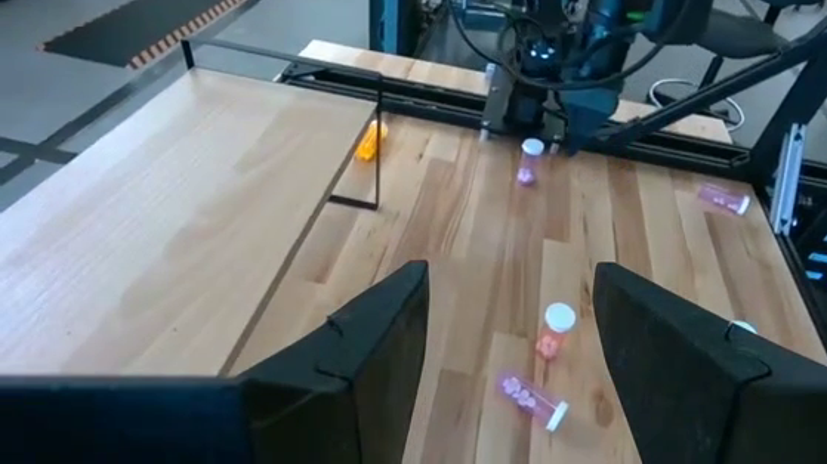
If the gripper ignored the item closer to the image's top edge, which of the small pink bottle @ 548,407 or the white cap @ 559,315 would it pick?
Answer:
The small pink bottle
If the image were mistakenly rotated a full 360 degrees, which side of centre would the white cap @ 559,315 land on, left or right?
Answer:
Right
